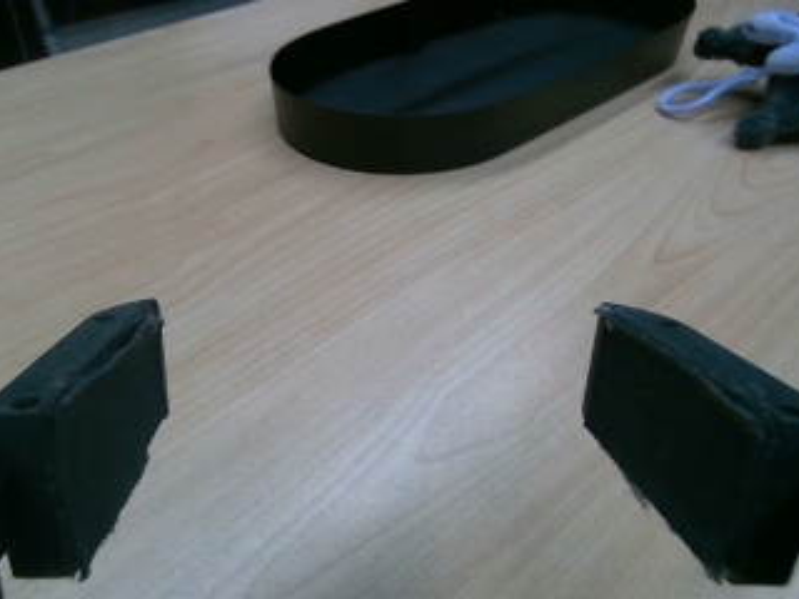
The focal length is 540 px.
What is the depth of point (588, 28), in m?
0.399
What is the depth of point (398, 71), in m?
0.359
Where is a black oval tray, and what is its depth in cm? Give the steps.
Pixel: (425, 83)
Endpoints: (273, 86), (632, 86)
Apparent span = 632 − 273 = 359 px
Physical span ≈ 20.9 cm
Distance = focal length × physical span ÷ apparent span = 540 × 20.9 ÷ 359 = 31.4 cm
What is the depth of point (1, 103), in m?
0.371
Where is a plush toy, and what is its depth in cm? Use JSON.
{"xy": [790, 46], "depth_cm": 25.3}
